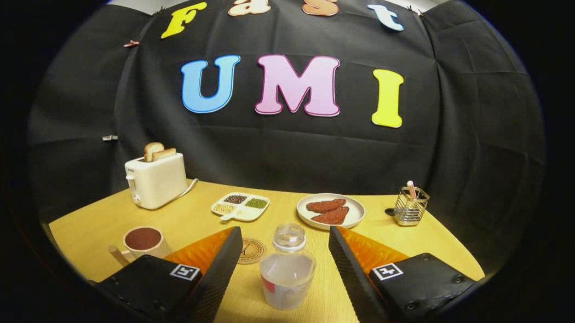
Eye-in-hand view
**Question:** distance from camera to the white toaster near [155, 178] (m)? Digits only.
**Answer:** 0.433

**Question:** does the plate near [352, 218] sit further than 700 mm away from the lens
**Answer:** No.

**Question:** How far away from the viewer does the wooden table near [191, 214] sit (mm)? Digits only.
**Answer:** 446

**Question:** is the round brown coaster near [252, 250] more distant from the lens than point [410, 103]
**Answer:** No.

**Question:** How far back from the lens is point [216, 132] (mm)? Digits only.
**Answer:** 740

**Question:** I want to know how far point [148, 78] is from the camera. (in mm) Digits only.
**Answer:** 692

